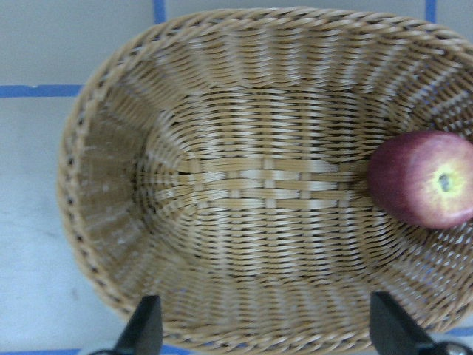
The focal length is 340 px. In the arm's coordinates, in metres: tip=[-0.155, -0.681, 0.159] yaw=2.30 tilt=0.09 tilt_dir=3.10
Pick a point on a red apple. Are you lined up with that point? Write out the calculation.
Red apple: pixel (421, 169)
Where the gripper would land: (242, 235)
Gap right in the picture ≈ 0.122 m
Gap up in the picture ≈ 0.056 m
Picture right, in the arm's axes = (cos(yaw), sin(yaw)) = (cos(2.30), sin(2.30)) = (-0.666, 0.746)
Picture up, in the arm's axes = (-sin(yaw), cos(yaw)) = (-0.746, -0.666)
Move = gap right × picture right + gap up × picture up = 0.122 × (-0.666, 0.746) + 0.056 × (-0.746, -0.666) = (-0.123, 0.054) m
Goal = tip + move = (-0.155, -0.681) + (-0.123, 0.054) = (-0.278, -0.627) m
Length of the move = √((-0.123)² + 0.054²) = 0.134 m
Lined up (within 0.02 m)? 0.134 ≥ 0.02, so no
